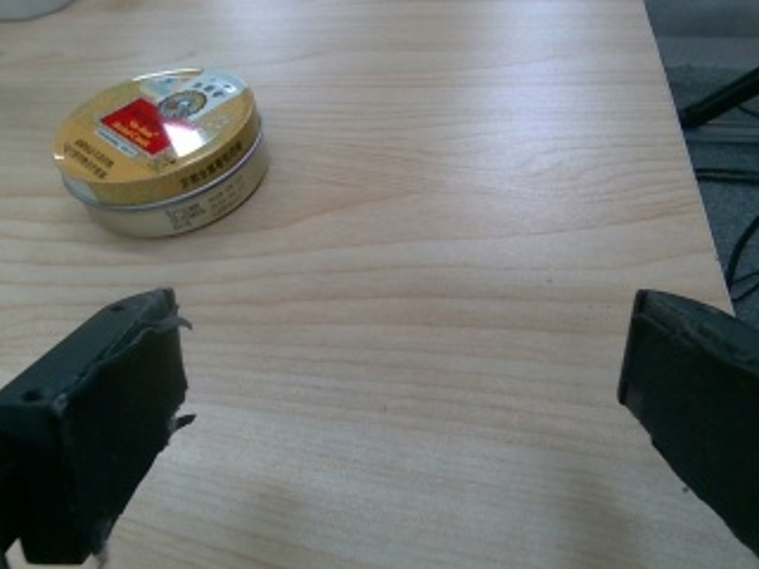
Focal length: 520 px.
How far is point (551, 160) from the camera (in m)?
0.18
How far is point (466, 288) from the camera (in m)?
0.15
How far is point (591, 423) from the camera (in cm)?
11.8
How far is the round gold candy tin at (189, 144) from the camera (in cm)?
16.6
